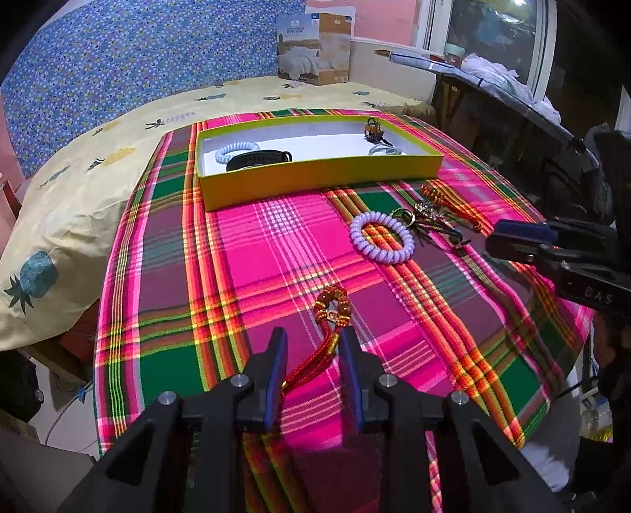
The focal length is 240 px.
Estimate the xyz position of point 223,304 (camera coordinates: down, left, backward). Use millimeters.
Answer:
(20, 53, -138)

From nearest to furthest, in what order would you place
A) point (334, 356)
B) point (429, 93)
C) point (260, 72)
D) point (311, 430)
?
1. point (311, 430)
2. point (334, 356)
3. point (429, 93)
4. point (260, 72)

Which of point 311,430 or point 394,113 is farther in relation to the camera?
point 394,113

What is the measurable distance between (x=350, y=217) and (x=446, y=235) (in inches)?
3.62

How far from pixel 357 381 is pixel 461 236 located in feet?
0.555

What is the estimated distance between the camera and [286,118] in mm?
284

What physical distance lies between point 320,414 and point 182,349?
8.1cm

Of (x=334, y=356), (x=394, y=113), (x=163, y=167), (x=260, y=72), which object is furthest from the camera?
(x=260, y=72)

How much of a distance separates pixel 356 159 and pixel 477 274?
0.148m

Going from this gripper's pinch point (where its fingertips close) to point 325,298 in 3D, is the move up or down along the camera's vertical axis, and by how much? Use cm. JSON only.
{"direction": "up", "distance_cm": 1.9}

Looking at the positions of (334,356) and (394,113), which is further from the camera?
(394,113)

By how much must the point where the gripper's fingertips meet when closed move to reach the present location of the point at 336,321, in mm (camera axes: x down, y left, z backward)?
(-6, -14, -4)

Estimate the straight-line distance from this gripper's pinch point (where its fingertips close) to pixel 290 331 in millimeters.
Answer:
12

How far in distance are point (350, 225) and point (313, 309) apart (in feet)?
0.246

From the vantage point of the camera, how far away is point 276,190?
201 millimetres

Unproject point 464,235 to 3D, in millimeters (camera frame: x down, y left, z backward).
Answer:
(-34, -147, -199)

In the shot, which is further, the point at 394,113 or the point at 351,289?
the point at 394,113

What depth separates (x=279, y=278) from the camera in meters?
0.153

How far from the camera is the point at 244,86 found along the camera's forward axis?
102.6 centimetres

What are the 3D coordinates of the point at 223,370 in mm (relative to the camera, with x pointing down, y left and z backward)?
(51, 46, -111)

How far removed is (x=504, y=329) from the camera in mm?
133

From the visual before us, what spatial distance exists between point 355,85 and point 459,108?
0.732 m

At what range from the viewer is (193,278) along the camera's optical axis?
0.483 ft

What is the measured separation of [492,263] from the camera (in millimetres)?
178

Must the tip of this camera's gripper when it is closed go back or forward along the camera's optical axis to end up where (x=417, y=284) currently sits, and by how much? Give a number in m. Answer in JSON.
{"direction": "forward", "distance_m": 0.026}

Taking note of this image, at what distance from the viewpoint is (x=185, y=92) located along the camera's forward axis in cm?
93.7

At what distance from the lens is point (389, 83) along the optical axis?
109.6cm
